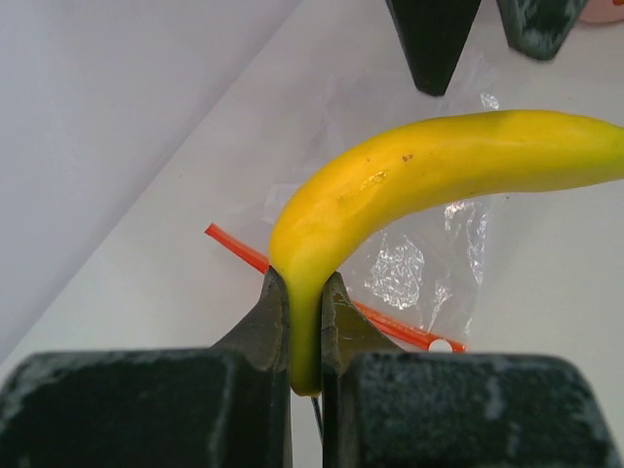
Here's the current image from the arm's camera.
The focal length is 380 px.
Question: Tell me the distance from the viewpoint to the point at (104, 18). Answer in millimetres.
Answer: 526 mm.

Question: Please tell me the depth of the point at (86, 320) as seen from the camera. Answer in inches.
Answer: 21.1 in.

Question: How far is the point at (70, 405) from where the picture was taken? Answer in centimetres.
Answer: 3.1 cm.

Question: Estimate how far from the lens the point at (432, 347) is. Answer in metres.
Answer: 0.267 m.

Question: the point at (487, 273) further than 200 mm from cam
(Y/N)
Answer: Y.

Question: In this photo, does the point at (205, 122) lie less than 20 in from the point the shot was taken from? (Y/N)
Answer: N.

